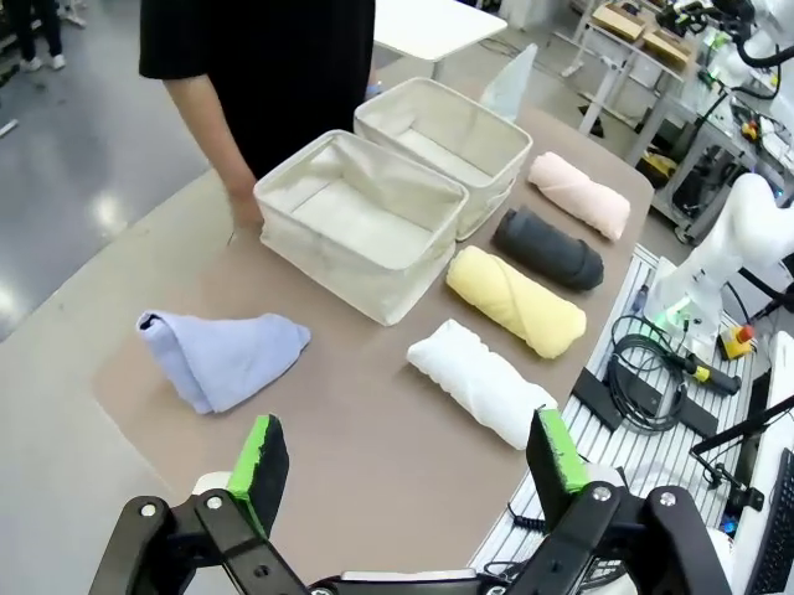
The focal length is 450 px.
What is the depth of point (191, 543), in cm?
8.8
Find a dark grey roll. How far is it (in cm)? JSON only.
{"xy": [534, 242], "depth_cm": 74.7}
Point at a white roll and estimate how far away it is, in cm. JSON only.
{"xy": [475, 374], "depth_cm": 59.7}
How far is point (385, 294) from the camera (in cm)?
62.9
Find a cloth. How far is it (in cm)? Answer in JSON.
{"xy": [547, 321], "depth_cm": 66.5}
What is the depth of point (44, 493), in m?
1.12
